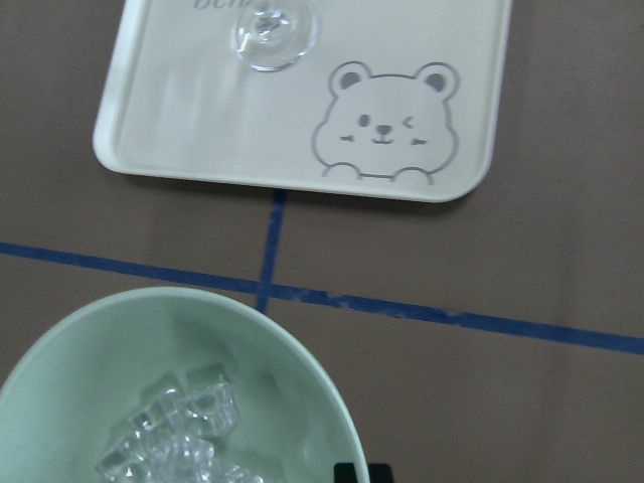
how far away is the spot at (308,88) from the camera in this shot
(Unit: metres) 0.360 m
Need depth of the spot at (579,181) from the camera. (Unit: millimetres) 305 mm
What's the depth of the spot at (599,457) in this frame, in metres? 0.277 m
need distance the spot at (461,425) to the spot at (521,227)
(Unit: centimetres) 13.4 cm
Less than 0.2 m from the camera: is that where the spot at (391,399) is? no
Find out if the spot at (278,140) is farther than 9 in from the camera yes
